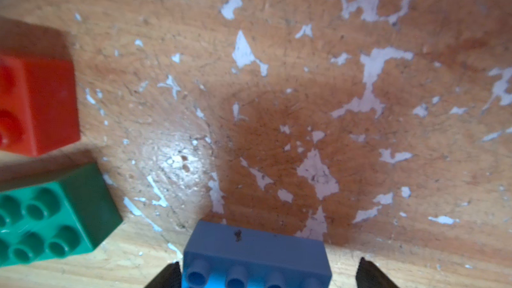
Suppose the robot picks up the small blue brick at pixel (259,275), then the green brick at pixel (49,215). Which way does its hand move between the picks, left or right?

left

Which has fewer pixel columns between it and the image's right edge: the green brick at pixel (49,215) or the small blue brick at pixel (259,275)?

the small blue brick

